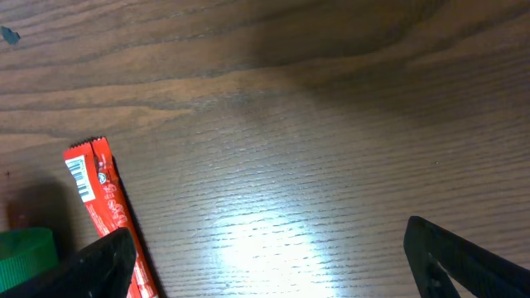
Relative to the photo, should the green-lidded jar at (28, 253) be pushed down or up so it arrives at the red snack packet at (89, 156)?
=> up
gripper too close to the red snack packet at (89, 156). which way should it move sideways, left or right?
=> right
Are the jaws located right of the green-lidded jar at (28, 253) in this frame?
=> yes
